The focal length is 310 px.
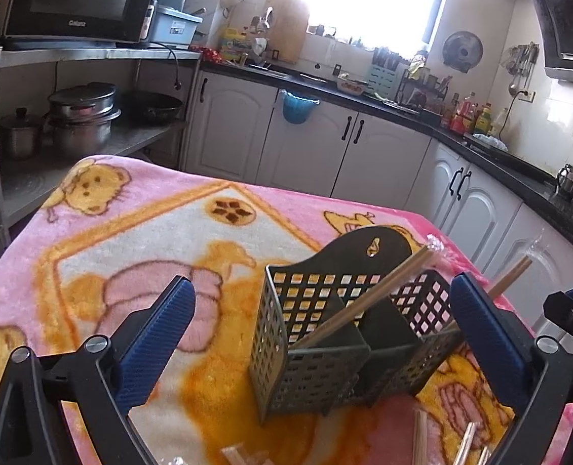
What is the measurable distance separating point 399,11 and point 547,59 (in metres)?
1.070

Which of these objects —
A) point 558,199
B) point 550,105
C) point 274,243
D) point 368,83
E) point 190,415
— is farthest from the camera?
point 368,83

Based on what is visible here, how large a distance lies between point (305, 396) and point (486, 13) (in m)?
2.439

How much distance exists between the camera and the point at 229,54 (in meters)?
1.661

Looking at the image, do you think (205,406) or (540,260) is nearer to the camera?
(205,406)

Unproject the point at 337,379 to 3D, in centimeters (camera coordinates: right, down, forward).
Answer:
(3.6, 11.5, 22.0)

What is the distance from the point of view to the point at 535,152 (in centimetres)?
122.7

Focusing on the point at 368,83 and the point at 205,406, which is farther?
the point at 368,83

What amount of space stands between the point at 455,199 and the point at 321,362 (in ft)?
3.776

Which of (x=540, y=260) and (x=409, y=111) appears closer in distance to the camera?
(x=540, y=260)

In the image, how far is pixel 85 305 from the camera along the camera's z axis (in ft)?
0.908

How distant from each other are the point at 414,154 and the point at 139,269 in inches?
58.13

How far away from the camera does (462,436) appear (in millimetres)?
235

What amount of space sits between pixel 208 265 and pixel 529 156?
1715 mm

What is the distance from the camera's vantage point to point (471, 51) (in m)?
1.564

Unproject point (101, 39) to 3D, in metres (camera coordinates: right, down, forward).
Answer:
(-0.463, -0.437, 0.544)

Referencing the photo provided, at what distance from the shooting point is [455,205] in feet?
3.676

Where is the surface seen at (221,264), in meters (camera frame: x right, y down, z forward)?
(-0.086, 0.043, 0.404)

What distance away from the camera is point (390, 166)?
5.011 ft

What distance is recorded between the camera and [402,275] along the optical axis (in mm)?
204

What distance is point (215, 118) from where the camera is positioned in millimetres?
1490

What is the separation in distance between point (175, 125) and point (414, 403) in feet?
4.718

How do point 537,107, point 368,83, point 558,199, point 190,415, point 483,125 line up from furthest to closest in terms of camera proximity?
point 368,83 > point 483,125 > point 537,107 > point 558,199 > point 190,415
